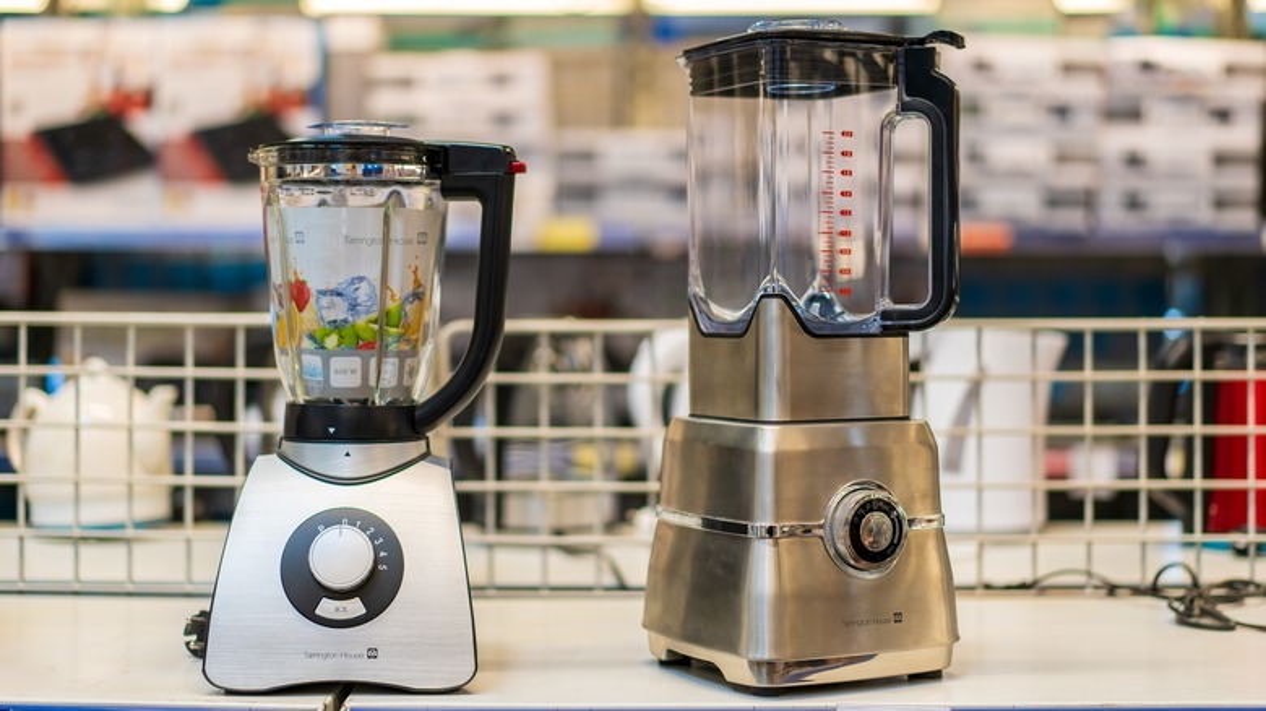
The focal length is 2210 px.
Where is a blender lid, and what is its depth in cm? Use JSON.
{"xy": [818, 36], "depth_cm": 145.3}
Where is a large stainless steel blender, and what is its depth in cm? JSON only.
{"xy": [805, 367], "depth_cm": 144.1}
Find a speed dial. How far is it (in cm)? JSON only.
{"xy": [341, 567], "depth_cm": 140.6}
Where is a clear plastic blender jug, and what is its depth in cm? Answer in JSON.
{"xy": [813, 174], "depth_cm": 148.6}
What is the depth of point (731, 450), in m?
1.45
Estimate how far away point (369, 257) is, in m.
1.48
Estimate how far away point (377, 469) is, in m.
1.45
